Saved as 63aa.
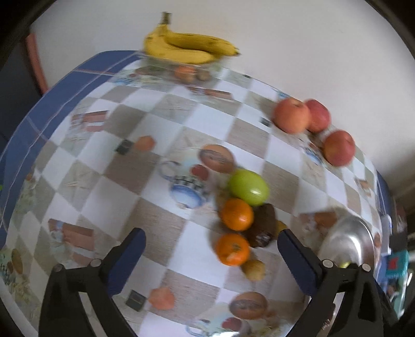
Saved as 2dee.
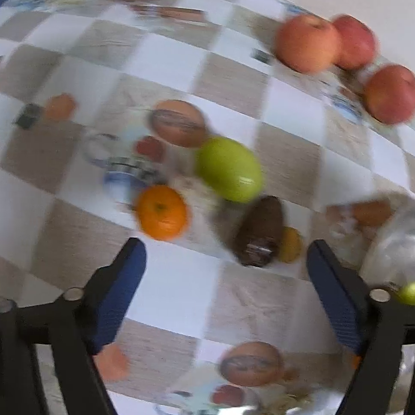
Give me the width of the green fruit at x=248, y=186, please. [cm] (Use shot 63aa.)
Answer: ~3.4 cm
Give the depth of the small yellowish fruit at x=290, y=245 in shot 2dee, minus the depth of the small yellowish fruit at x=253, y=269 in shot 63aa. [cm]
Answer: 2.6 cm
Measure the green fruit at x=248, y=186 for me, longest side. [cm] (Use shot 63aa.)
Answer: ~5.2 cm
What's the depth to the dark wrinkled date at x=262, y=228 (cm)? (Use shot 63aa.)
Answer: ~15.8 cm
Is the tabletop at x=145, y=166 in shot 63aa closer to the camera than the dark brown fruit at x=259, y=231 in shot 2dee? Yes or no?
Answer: No
